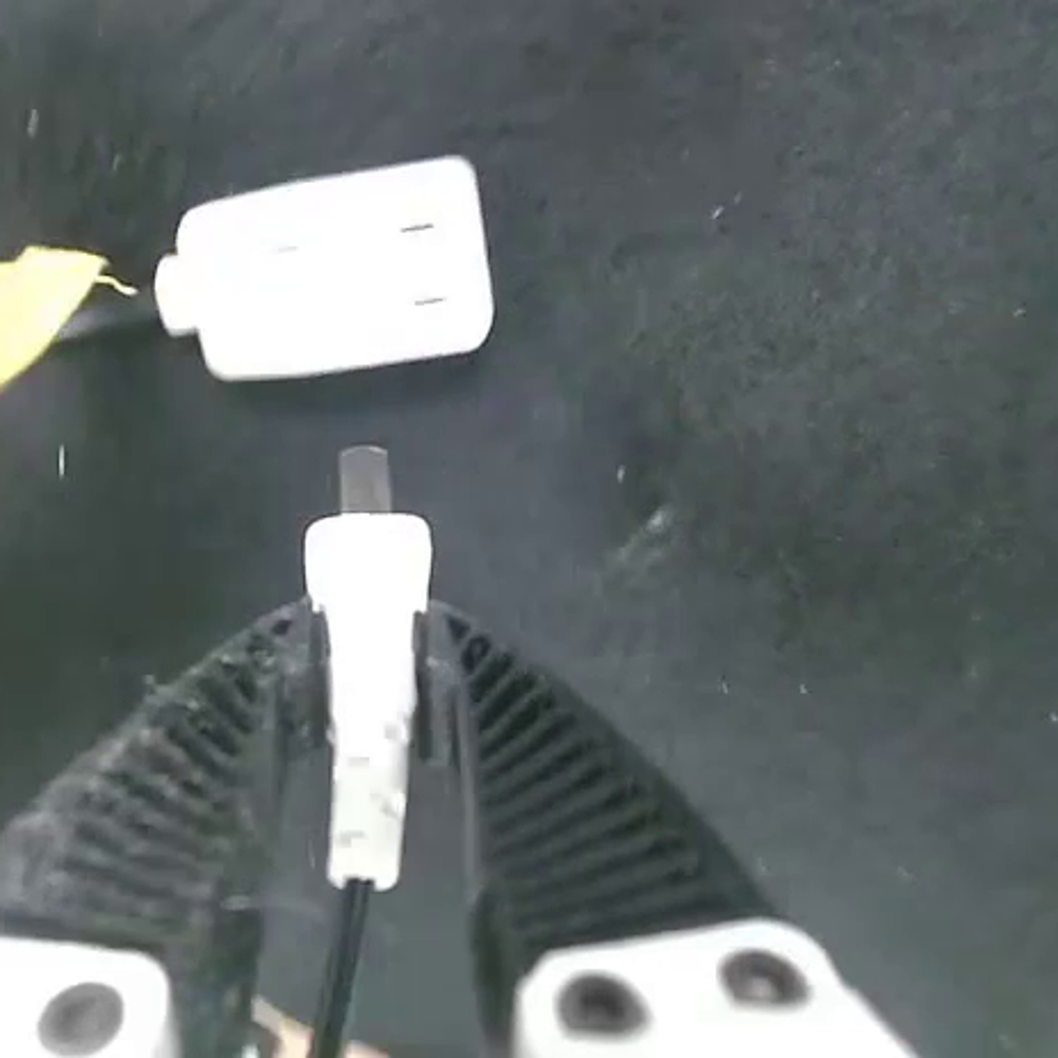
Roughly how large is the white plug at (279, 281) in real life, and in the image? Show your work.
Actual span ≈ 5.6 cm
Edges: (158, 300), (487, 250)
Span in pixels = √((487 - 158)² + (300 - 250)²) = 333 px
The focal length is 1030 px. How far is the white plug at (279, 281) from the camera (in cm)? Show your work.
Depth = focal length · actual span / span in pixels = 1030 · 5.6 / 333 = 17.3 cm
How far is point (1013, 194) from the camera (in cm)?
17.7
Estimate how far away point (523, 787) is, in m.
0.097
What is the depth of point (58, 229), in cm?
18.2
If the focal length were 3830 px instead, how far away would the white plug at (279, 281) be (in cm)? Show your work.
Depth = focal length · actual span / span in pixels = 3830 · 5.6 / 333 = 64.4 cm
